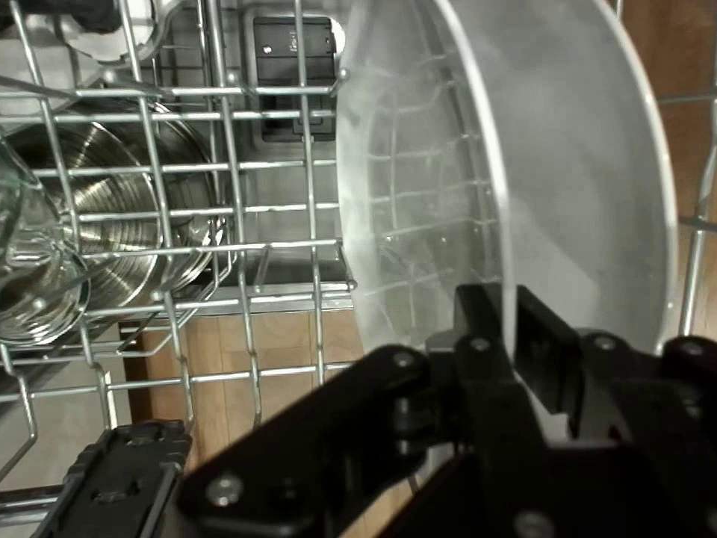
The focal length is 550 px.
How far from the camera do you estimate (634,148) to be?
5.88 inches

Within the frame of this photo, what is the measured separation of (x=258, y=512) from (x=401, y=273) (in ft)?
0.68

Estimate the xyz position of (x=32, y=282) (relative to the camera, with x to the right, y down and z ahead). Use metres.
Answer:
(-0.133, 0.006, 0.236)

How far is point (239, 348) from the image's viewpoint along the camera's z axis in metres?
0.97

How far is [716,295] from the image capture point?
1.01 metres

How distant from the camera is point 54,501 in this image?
11.00 inches

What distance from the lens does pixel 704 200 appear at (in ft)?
0.71

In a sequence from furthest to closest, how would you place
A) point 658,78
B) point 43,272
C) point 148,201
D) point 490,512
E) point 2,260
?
point 658,78 → point 148,201 → point 43,272 → point 2,260 → point 490,512

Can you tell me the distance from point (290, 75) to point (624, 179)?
597 mm

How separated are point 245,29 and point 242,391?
0.65 m

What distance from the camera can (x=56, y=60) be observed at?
1.043 ft

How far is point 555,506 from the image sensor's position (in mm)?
71

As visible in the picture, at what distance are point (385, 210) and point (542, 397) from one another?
17.4cm

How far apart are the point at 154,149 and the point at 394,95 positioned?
5.43 inches

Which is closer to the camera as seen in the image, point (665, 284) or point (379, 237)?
point (665, 284)

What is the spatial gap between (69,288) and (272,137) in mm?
469

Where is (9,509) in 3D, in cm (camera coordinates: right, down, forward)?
(-17.9, 12.4, 29.7)

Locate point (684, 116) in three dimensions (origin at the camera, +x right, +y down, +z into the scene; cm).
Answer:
(58.2, -27.2, 93.6)

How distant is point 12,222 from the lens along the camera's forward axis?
0.20 meters

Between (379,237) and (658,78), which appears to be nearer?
(379,237)

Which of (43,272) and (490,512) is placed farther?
(43,272)

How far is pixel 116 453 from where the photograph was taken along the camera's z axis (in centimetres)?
31.5

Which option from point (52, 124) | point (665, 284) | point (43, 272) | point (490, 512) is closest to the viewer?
point (490, 512)
